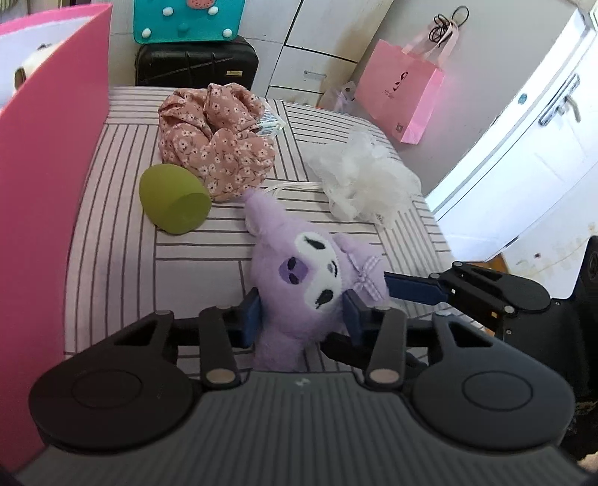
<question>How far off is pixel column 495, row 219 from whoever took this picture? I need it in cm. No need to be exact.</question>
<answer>97</answer>
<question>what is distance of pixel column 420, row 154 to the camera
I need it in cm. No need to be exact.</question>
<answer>78</answer>
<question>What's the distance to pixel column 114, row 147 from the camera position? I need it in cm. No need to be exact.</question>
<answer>19</answer>
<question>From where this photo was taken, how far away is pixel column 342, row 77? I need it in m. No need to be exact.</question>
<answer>1.05</answer>
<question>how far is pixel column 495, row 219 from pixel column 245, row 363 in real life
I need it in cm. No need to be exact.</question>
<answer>119</answer>
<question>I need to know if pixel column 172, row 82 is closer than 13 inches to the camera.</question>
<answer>no</answer>
